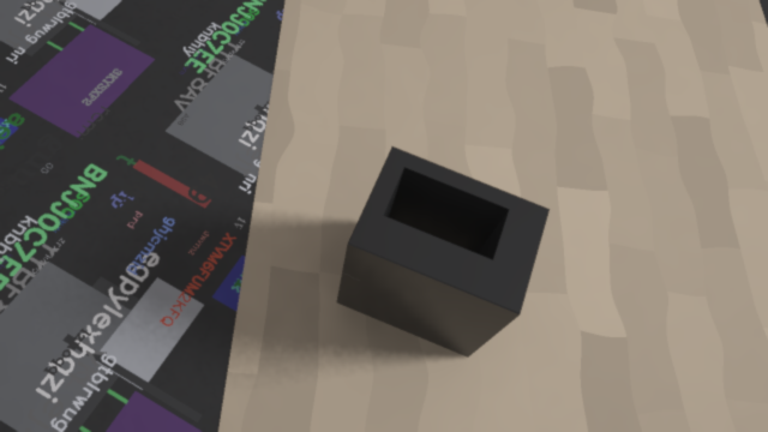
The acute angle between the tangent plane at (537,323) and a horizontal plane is 0°.
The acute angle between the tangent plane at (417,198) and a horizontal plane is 90°.
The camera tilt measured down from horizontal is 63°.
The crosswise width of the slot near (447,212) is 0.024 meters.
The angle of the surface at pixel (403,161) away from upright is 89°.
